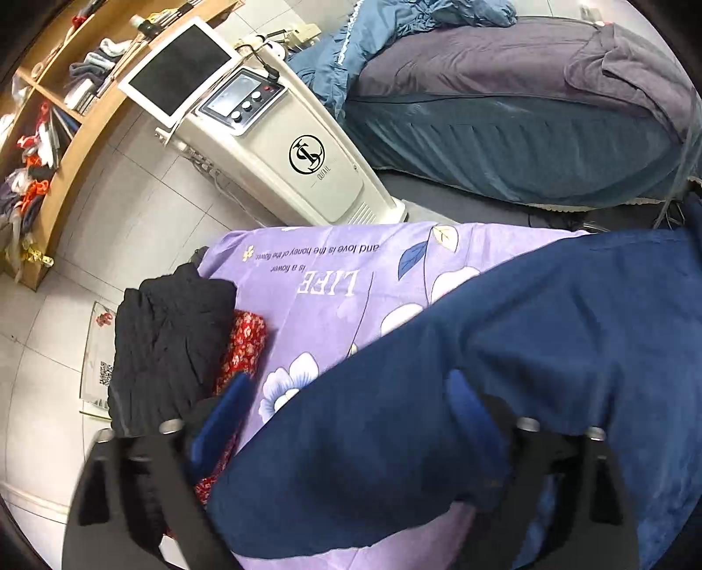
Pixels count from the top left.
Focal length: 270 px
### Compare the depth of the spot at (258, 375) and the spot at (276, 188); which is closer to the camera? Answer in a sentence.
The nearer to the camera, of the spot at (258, 375) and the spot at (276, 188), is the spot at (258, 375).

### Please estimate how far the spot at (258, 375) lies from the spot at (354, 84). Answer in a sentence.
The real-world distance between the spot at (258, 375) and the spot at (354, 84) is approximately 104.5 cm.

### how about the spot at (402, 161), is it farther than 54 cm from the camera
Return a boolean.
true

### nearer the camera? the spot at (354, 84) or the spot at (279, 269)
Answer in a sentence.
The spot at (354, 84) and the spot at (279, 269) differ in depth, and the closer of them is the spot at (279, 269).

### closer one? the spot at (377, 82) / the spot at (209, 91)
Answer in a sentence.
From the camera's viewpoint, the closer of the spot at (377, 82) and the spot at (209, 91) is the spot at (209, 91).

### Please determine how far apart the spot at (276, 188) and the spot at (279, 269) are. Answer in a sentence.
Between the spot at (276, 188) and the spot at (279, 269), the distance is 44.3 cm.

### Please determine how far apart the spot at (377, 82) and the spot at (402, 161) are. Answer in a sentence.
The spot at (402, 161) lies at a distance from the spot at (377, 82) of about 47.2 cm.

